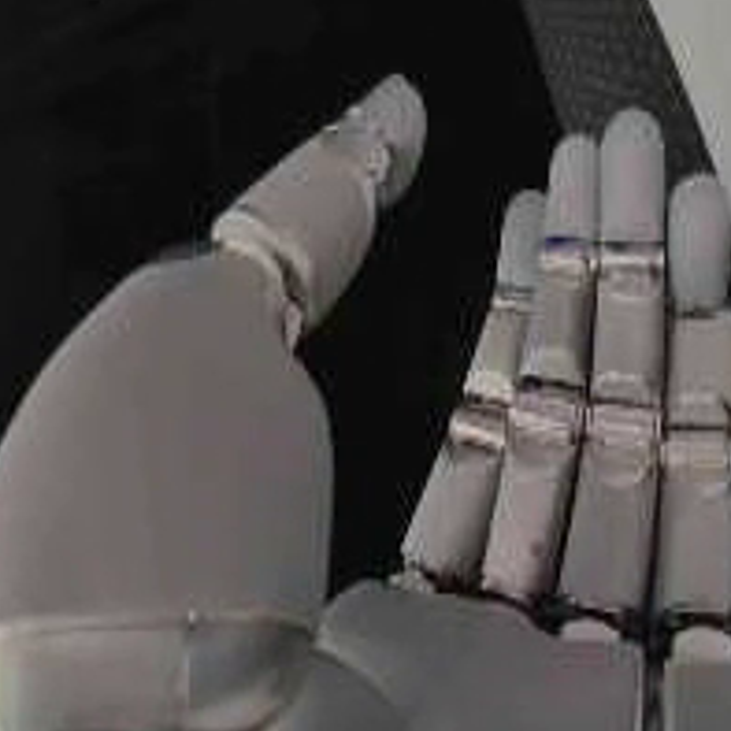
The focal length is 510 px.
(1) Less than 1 m from the camera: is that where the point at (x=291, y=1) is? Write 1 for yes and 0 for no.
Solution: 1
(2) Range to the point at (x=142, y=139)?
Solution: 0.709 m
(3) Which one is deeper in the image, the point at (x=391, y=27) or the point at (x=198, y=9)?
Solution: the point at (x=198, y=9)
(4) Tell me if the point at (x=27, y=306) is nearer to the camera than 0.4 m. Write 1 for yes and 0 for no.
Solution: 0
(5) Please estimate how far the point at (x=391, y=27) lies from the point at (x=142, y=139).
Solution: 0.401 m
